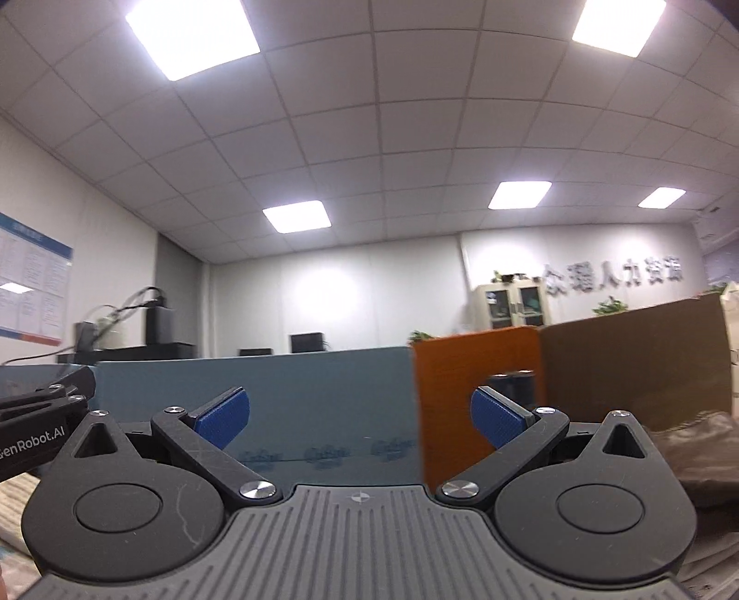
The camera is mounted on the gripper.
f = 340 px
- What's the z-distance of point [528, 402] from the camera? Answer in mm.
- Roughly 374 millimetres
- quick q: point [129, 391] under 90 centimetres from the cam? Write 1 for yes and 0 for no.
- 1
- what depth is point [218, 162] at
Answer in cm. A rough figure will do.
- Roughly 236 centimetres
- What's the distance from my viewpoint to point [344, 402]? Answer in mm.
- Roughly 426 millimetres
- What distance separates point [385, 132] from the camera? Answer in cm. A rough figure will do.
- Roughly 227 centimetres
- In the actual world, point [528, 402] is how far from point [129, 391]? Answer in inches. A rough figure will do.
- Roughly 21 inches
